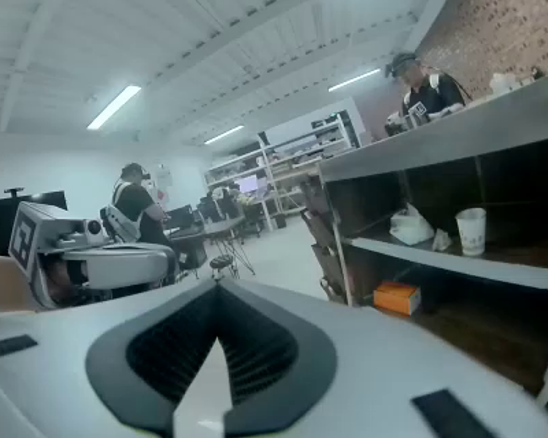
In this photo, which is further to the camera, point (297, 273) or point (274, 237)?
point (274, 237)

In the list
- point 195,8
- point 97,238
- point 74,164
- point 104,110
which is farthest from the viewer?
point 74,164

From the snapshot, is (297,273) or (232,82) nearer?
(297,273)

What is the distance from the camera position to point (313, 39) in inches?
84.37

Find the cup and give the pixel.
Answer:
[470, 230]

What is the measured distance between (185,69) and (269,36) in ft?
3.58

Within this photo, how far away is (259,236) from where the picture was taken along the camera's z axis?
3976 mm

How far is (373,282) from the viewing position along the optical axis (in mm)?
848

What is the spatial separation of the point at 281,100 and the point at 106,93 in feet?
10.18

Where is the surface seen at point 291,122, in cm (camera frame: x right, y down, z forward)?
(39.5, -186.3, 380.6)

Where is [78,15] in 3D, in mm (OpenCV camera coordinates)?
(-1430, -1519, 620)

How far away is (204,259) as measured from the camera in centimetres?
324.3

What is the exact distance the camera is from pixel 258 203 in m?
4.00

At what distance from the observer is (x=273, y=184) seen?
4.04 metres

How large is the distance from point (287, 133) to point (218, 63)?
2037 mm

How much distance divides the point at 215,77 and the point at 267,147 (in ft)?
5.71

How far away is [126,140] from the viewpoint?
283.6 centimetres

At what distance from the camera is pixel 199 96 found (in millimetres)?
2758
